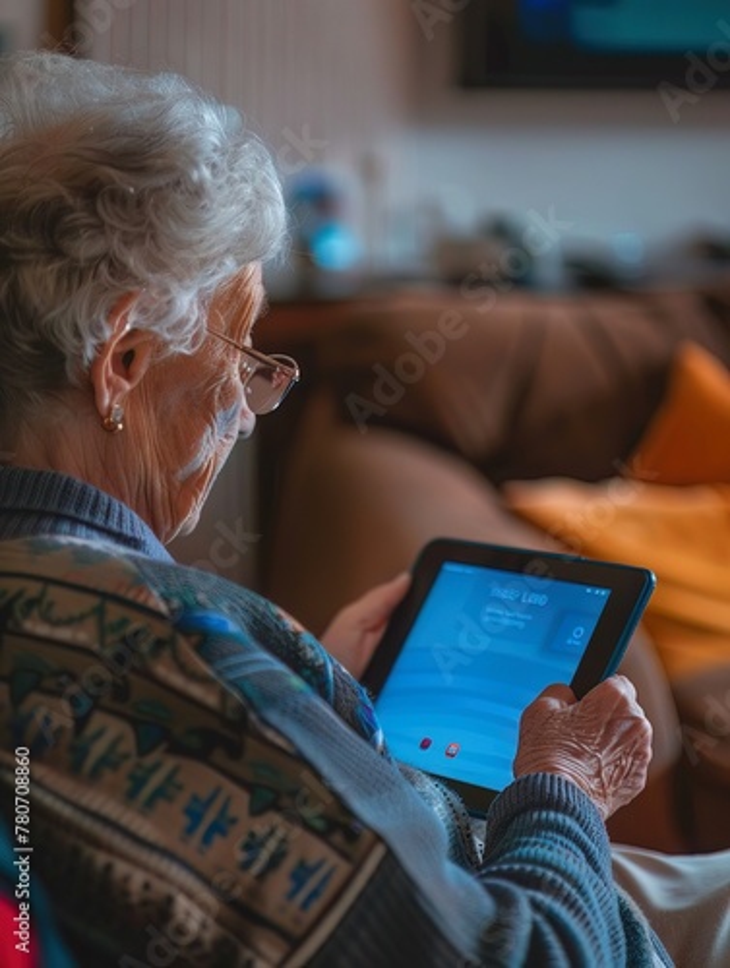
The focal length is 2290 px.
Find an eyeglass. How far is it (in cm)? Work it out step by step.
Location: (264, 376)
Endpoints: (215, 330), (283, 397)
Apparent span = sqrt((283 - 215)**2 + (397 - 330)**2) = 95 px
Real span ~ 5.1 cm
Distance from the camera = focal length * real span / apparent span = 2290 * 5.1 / 95 = 122.9 cm
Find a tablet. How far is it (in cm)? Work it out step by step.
Location: (494, 651)
Endpoints: (390, 740), (603, 562)
Apparent span = sqrt((603 - 390)**2 + (740 - 562)**2) = 278 px
Real span ~ 15.7 cm
Distance from the camera = focal length * real span / apparent span = 2290 * 15.7 / 278 = 129.3 cm
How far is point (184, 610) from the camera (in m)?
0.998
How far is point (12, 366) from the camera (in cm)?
111.9
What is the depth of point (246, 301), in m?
1.190
